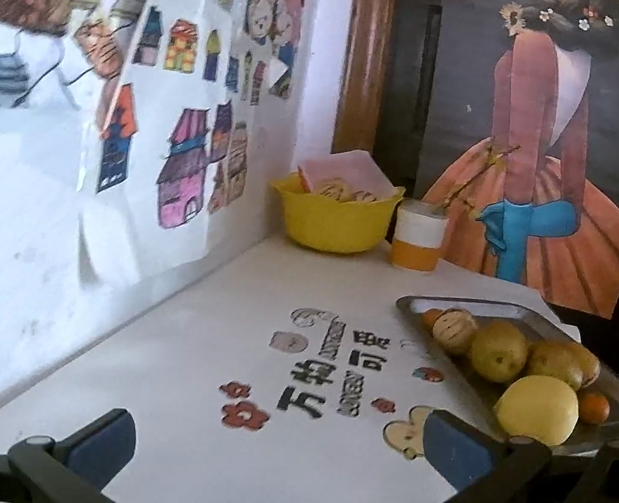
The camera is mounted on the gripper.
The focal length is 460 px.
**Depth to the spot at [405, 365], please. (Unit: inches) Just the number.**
15.1

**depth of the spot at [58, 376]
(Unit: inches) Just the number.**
10.3

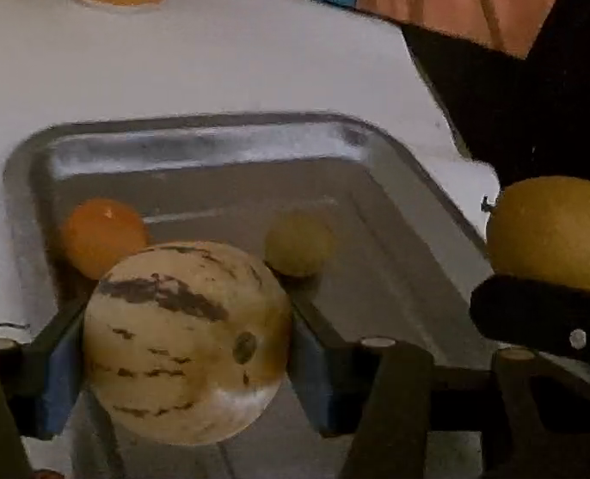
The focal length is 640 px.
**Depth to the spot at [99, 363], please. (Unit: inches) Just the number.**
4.9

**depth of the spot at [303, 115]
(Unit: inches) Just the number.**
13.1

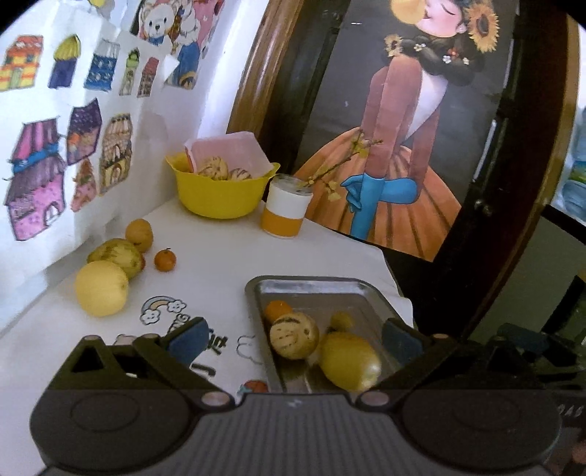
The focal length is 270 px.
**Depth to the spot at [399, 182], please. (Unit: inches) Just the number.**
31.7

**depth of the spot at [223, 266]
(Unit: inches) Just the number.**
14.9

